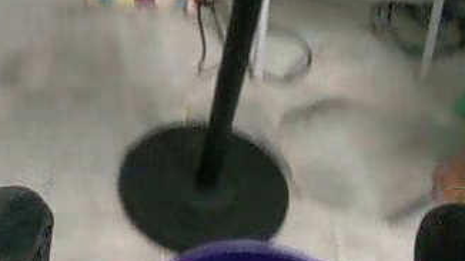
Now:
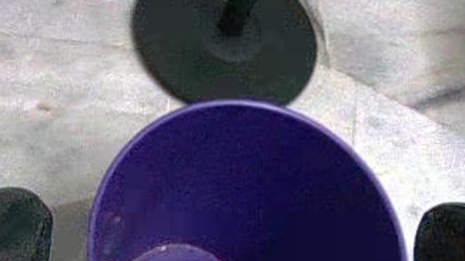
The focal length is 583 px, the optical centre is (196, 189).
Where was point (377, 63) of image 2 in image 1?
[344, 187]
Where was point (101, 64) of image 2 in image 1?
[96, 230]
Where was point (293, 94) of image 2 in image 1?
[274, 228]
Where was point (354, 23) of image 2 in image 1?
[315, 156]
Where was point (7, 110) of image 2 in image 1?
out of view
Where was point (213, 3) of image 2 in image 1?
[188, 161]
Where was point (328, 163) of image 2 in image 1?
out of view
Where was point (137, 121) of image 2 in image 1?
out of view
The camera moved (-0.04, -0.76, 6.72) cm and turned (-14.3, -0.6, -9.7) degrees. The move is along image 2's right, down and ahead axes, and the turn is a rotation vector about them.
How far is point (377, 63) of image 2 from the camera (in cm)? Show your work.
Same point in image 1: (344, 187)
Lens distortion: small
Without the rotation = (344, 187) rotated by (14.3, 0.6, 9.7) degrees = (365, 66)
Shift in x = 365 - 377 = -12 px
Pixels from centre = 365 - 196 = 169 px
Depth = (focal length * move right - pixels from centre * move ahead) / shift = (583 * (-0.04) - 169 * 6.72) / (-12) = (-23.32 - 1135.68) / (-12) = -1159 / (-12) = 96.6 cm
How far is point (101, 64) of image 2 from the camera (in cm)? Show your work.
Same point in image 1: (96, 230)
Lens distortion: small
Without the rotation = (96, 230) rotated by (14.3, 0.6, 9.7) degrees = (108, 67)
Shift in x = 108 - 101 = 7 px, too small to triangulate
Depth ~ 83.4 cm
